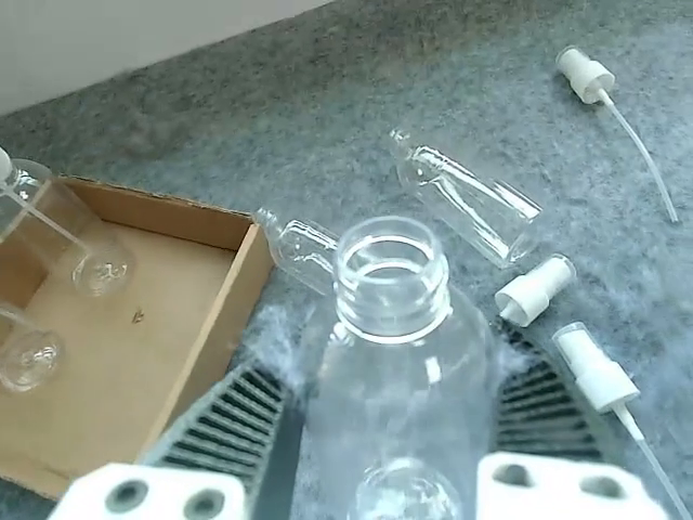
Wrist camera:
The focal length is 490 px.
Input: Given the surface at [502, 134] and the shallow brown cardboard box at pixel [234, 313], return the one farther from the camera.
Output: the surface at [502, 134]
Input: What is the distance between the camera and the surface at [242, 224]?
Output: approximately 27.8 cm
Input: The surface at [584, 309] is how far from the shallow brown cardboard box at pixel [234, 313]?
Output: approximately 18.7 cm
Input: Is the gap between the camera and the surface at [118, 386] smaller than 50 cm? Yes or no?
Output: yes
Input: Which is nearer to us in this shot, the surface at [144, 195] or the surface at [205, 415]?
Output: the surface at [205, 415]
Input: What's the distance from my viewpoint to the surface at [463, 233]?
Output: approximately 29.6 cm
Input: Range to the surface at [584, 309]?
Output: approximately 26.3 cm
